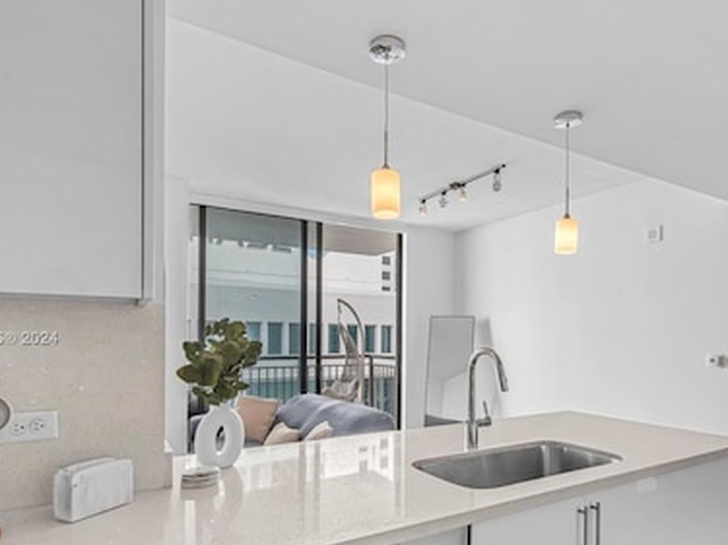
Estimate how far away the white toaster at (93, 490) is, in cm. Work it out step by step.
Edges: (52, 499), (133, 478)
True size ≈ 19.6 cm
Size in the image = √((133 − 52)² + (499 − 478)²) = 84 px
Focal length ≈ 550 px
Distance from the camera = focal length × true size / size in the image = 550 × 19.6 / 84 = 128.3 cm
